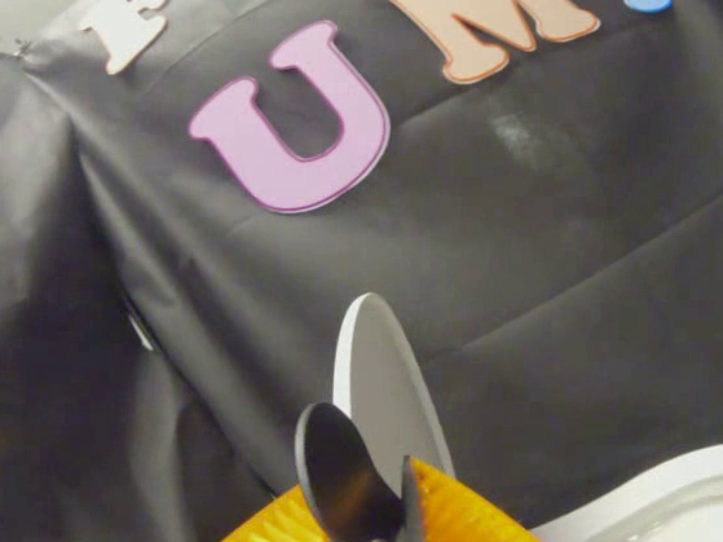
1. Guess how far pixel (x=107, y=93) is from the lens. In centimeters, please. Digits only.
76.1
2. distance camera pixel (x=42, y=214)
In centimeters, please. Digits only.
55.5
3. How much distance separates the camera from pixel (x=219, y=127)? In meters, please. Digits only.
0.713
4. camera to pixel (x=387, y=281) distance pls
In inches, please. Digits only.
26.1
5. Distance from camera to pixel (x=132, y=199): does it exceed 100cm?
No.
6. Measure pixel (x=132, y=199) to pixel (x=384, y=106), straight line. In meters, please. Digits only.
0.488
